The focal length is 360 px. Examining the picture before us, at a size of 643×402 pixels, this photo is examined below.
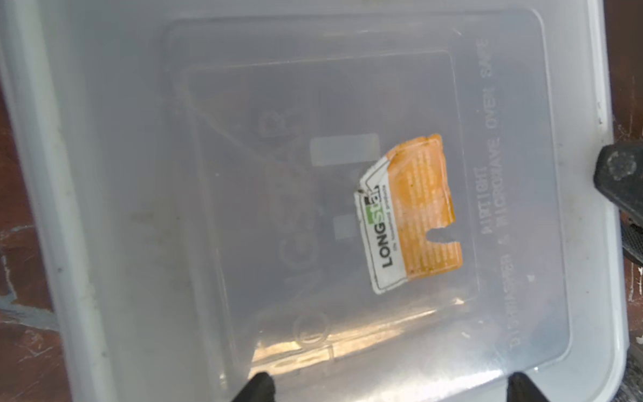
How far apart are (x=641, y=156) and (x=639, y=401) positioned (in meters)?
0.137

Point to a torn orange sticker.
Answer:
(415, 213)

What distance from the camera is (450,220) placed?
5.59 inches

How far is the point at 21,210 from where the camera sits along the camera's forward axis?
0.569ft

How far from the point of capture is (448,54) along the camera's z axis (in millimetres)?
131

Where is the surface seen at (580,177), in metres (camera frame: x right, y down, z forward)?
(0.106, -0.009, 0.131)

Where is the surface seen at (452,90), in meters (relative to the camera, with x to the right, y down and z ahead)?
(0.052, -0.040, 0.133)

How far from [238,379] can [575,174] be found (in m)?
0.149

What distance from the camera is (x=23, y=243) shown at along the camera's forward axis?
0.572 feet

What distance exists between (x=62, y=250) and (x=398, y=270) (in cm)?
10.4

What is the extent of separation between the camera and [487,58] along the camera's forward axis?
0.131 meters

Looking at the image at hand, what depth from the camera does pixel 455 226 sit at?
0.468 feet

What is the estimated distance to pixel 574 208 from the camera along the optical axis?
13.4 cm

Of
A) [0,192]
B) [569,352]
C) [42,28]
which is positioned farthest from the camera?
[0,192]

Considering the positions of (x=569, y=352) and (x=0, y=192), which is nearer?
(x=569, y=352)

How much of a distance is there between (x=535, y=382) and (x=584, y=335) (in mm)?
29

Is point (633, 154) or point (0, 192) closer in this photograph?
point (633, 154)

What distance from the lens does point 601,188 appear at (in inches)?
4.38
